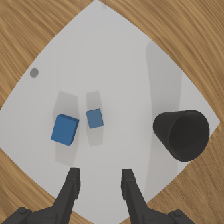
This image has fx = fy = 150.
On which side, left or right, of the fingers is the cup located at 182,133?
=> right
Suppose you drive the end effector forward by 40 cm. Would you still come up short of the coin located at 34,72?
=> No
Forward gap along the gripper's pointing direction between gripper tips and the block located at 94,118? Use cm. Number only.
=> 15.3
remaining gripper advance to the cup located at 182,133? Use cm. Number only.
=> 14.3
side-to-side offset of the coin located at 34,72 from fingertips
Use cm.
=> 14.1 left
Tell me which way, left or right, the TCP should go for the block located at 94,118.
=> left
